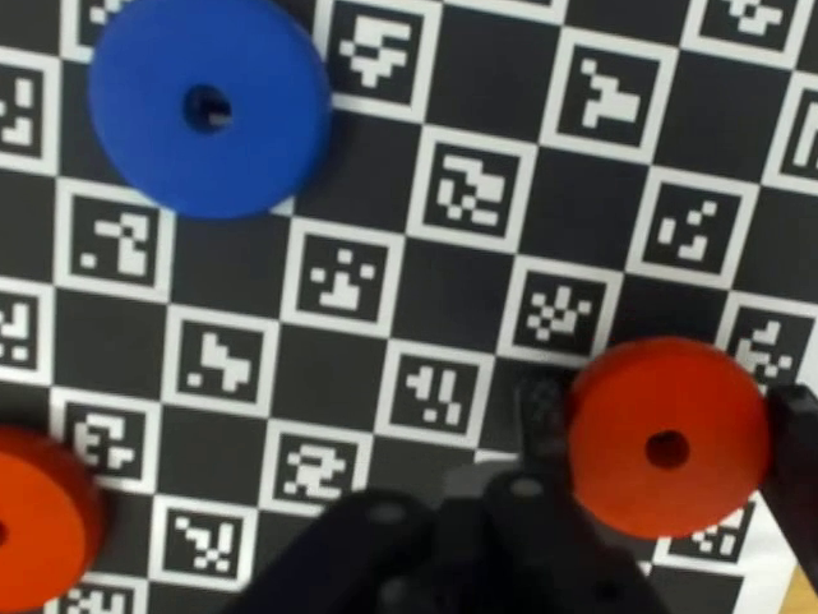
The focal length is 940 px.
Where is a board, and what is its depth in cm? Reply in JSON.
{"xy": [642, 37], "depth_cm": 15.5}
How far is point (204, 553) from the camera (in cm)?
18.7
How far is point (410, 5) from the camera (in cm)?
15.2
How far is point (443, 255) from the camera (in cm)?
16.7
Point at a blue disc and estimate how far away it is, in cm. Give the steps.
Position in the image: (212, 107)
Opposite edges: (88, 98), (329, 98)
Span in pixels = 329 − 88 = 241 px
True span ≈ 3.7 cm
Distance = focal length × true span ÷ span in pixels = 940 × 3.7 ÷ 241 = 14.4 cm
